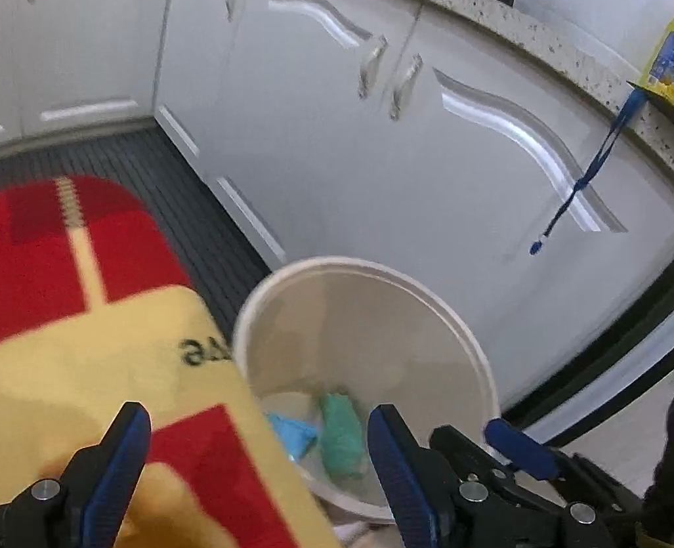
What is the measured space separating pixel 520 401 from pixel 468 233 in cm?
24.9

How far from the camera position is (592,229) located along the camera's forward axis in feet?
1.316

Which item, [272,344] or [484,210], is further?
[484,210]

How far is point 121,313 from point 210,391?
0.234 feet

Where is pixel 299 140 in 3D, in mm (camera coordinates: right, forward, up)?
(-64, 741, 256)

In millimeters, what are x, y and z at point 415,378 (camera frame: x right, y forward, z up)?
(97, 472, -123)

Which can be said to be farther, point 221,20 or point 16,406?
point 221,20

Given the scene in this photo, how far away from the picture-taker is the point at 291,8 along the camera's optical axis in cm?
64.7

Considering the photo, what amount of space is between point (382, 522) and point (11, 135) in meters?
1.393

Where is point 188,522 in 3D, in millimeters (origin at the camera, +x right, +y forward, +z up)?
(-64, 149, -113)

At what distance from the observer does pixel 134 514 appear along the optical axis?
0.141 metres

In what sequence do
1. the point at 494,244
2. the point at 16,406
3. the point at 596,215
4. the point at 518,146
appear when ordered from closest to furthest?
the point at 16,406
the point at 596,215
the point at 518,146
the point at 494,244

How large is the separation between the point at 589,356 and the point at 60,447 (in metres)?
0.542

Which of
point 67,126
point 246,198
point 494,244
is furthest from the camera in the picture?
point 67,126

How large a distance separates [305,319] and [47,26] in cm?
112.7

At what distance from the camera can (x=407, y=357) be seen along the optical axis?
1.553 ft

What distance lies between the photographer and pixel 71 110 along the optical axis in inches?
40.30

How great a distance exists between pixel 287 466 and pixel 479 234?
42.2 centimetres

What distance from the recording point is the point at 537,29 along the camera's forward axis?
35.4cm

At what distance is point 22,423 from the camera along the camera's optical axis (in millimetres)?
143

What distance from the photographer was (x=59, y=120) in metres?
1.012

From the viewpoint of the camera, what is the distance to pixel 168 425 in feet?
0.583

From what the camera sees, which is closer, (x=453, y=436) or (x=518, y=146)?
(x=453, y=436)
